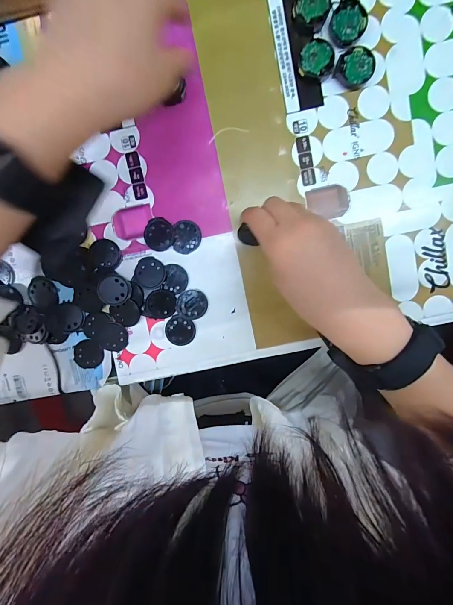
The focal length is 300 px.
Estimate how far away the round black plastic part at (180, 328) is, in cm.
29.5
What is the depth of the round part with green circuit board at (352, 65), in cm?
25.7
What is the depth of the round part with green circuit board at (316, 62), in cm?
25.7
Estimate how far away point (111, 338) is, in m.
0.296
